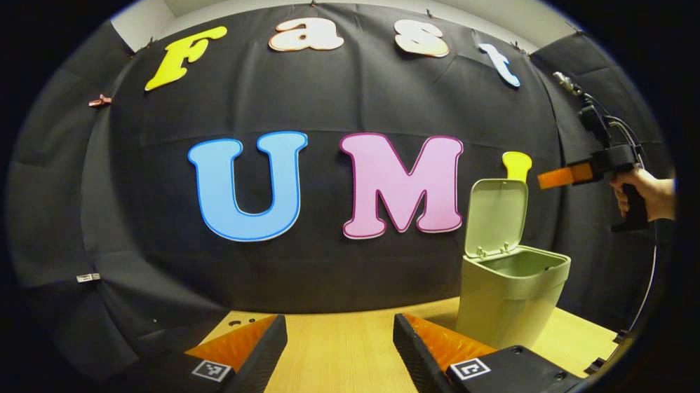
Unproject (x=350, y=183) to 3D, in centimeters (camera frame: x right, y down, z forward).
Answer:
(0.1, -3.8, 59.1)

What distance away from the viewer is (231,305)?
595 mm

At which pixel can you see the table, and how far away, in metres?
(334,387), 0.300 metres

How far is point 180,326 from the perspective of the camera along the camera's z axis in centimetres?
52.3

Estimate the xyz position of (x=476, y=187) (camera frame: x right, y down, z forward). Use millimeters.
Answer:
(283, -29, 445)

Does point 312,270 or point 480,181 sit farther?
point 312,270

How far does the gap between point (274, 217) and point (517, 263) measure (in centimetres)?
68.1

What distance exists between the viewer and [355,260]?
23.82 inches

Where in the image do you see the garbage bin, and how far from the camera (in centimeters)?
[512,294], 26.2 centimeters

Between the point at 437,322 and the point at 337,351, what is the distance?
1.010ft

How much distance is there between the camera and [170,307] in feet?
1.715

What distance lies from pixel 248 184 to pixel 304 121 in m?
0.245

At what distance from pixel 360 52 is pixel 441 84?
0.278 metres

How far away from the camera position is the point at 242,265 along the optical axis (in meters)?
0.580

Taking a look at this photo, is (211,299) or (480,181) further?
(211,299)

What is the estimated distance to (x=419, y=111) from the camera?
0.596m

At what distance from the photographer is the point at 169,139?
0.507 meters

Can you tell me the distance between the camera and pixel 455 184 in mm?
611
